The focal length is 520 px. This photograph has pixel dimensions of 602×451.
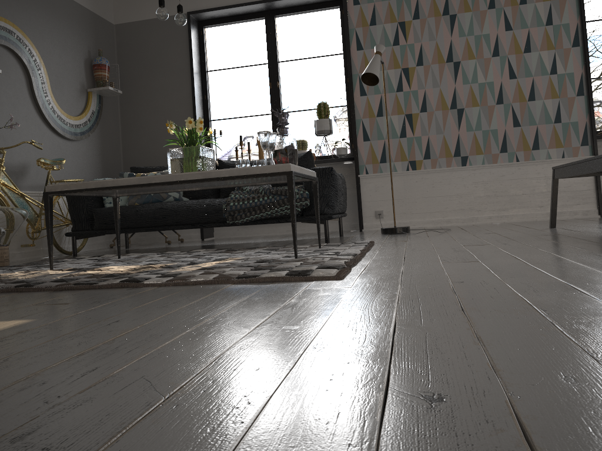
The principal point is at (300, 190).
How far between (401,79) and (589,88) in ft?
5.91

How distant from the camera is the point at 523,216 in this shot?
16.9 feet

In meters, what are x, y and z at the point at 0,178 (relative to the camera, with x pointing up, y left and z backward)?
(0.09, 2.33, -4.03)

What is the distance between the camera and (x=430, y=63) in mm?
5405

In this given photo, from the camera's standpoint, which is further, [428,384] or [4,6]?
[4,6]

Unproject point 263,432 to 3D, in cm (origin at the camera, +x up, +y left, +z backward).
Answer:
(-29, 4, -62)

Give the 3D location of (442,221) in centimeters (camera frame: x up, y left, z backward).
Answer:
(-32, -145, -532)

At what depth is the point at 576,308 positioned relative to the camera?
3.82ft

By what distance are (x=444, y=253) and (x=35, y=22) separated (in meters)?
4.33

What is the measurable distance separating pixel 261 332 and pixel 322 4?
5310 millimetres

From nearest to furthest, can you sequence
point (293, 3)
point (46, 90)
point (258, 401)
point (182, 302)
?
point (258, 401) < point (182, 302) < point (46, 90) < point (293, 3)

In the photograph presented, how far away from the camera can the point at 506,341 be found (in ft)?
3.12

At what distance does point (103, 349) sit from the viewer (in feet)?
3.57

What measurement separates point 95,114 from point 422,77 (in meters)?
3.50

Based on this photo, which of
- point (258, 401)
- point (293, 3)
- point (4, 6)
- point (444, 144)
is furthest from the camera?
point (293, 3)

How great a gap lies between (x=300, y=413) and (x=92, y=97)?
5543 millimetres

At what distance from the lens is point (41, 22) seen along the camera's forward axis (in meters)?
4.93

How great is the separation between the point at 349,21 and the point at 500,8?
1530 millimetres

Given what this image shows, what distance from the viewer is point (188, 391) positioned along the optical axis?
0.79m

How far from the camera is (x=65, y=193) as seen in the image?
2.91m

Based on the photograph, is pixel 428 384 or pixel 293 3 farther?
pixel 293 3

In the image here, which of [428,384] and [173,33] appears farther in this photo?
[173,33]

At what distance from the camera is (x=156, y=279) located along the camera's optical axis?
2.14 metres
